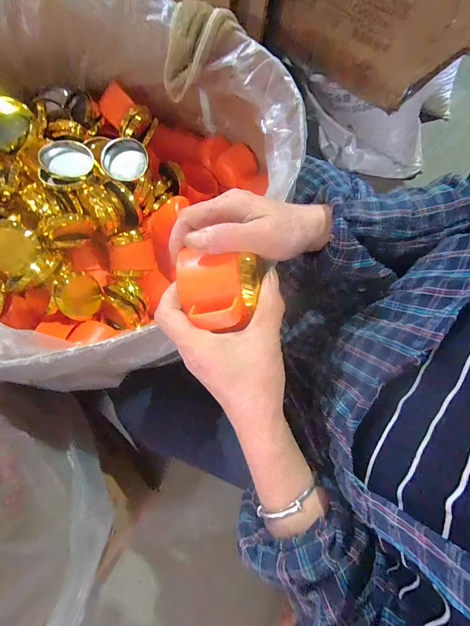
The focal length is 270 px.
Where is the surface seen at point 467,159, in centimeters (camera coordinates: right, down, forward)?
(107.6, -71.2, 125.3)

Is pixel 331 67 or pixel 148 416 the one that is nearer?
pixel 148 416

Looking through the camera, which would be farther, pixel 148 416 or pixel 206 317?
pixel 148 416

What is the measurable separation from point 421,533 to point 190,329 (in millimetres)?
185

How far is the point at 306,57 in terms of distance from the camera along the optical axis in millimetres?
694

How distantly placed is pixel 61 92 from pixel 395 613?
35.66 inches

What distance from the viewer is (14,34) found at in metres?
0.47

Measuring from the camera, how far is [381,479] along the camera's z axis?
18.7 centimetres

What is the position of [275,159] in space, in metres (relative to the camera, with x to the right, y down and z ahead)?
(0.060, -0.228, 0.401)

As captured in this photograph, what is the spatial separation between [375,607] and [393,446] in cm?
11.7

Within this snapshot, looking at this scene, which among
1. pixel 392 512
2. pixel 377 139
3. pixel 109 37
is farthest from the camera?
pixel 377 139

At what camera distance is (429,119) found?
3.505ft

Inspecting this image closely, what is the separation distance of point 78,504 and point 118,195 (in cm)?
52.5

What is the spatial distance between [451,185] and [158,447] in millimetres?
481

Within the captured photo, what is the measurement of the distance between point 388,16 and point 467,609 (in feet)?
2.81

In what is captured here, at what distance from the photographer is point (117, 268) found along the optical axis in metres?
0.54

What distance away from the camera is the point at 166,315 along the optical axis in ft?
0.69

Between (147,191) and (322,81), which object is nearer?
(147,191)

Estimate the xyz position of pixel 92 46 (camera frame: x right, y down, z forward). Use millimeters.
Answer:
(-267, -500, 508)

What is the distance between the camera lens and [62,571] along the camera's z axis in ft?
1.18

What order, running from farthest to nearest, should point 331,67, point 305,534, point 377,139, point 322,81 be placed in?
point 377,139 → point 322,81 → point 331,67 → point 305,534

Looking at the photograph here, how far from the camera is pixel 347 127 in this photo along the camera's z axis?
861 millimetres

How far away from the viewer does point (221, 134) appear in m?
0.65
